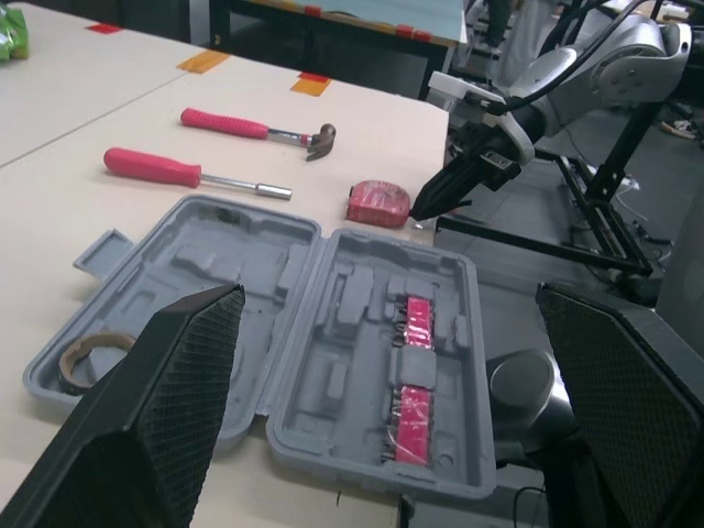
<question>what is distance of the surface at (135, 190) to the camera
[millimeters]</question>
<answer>377 mm.</answer>
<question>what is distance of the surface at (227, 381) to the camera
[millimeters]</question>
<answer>90 mm.</answer>
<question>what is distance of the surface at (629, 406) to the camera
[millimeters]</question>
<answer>69 mm.</answer>
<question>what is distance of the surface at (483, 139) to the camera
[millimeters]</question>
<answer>375 mm.</answer>
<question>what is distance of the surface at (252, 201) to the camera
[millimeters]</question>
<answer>400 mm.</answer>
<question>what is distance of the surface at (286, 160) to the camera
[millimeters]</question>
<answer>473 mm.</answer>
